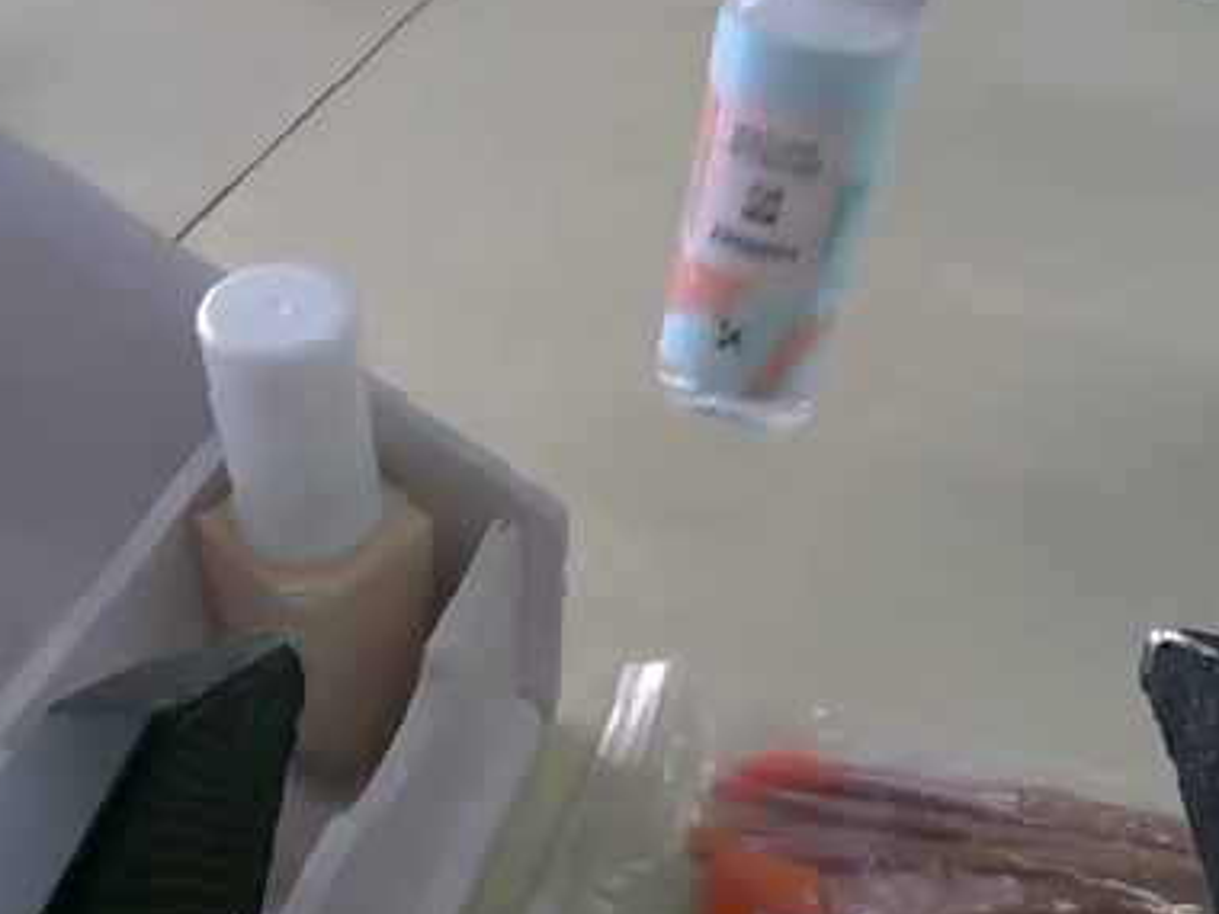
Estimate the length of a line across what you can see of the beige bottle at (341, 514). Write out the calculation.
Real size ≈ 3.8 cm
Opposite edges: (200, 514), (425, 514)
Size in pixels = 425 − 200 = 225 px
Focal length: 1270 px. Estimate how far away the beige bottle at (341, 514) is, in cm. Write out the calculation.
Depth = focal length × real size / size in pixels = 1270 × 3.8 / 225 = 21.4 cm
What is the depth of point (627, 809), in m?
0.27
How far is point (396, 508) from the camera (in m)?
0.22
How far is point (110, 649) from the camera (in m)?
0.20
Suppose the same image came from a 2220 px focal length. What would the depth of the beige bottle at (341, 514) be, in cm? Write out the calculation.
Depth = focal length × real size / size in pixels = 2220 × 3.8 / 225 = 37.5 cm
